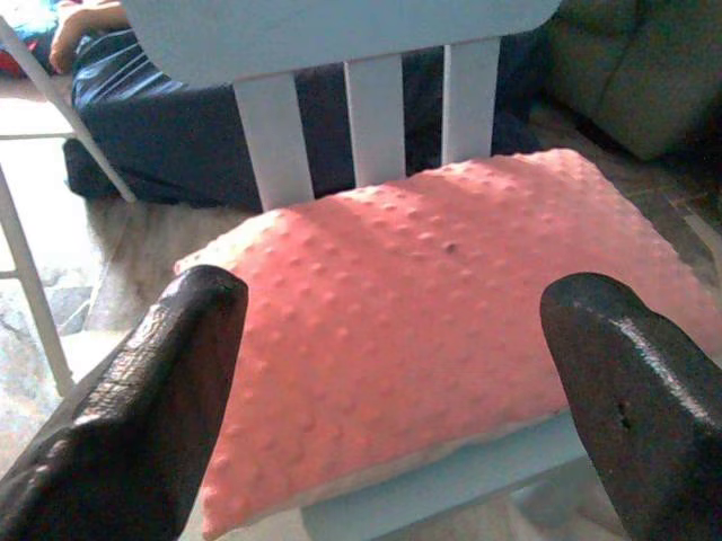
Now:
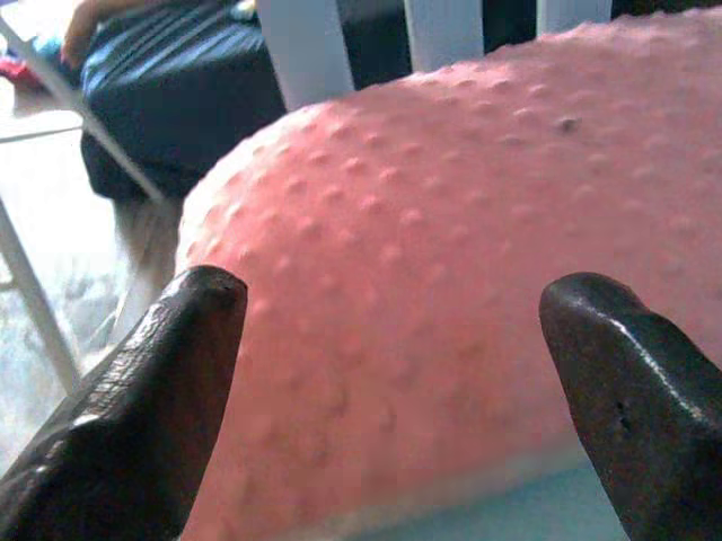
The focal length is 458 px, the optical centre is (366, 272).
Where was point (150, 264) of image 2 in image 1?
[123, 259]
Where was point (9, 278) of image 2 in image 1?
[13, 268]
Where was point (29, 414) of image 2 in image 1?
[7, 389]
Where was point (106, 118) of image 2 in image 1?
[95, 130]
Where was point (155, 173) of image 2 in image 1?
[131, 178]
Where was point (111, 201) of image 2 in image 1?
[84, 199]
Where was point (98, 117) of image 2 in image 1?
[86, 128]
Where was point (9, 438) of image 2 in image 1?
out of view
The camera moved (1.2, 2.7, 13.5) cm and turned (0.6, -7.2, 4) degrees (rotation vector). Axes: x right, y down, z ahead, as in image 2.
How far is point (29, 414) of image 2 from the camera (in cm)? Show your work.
Match in image 1: (7, 389)
Lens distortion: small
With the camera's turn undone = (7, 389) rotated by (-0.6, 7.2, -4) degrees = (99, 405)
Parallax in x = 99 - 29 = 70 px
Pixels from centre = 99 - 366 = -267 px
Depth = (focal length * move right - pixels from centre * move ahead) / parallax = (458 * 1.2 - (-267) * 13.5) / 70 = (549.6 - (-3604.5)) / 70 = 4154.1 / 70 = 59.3 cm
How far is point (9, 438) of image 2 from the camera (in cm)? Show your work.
Match in image 1: out of view, so can't triangulate
Estimated depth: about 57.2 cm
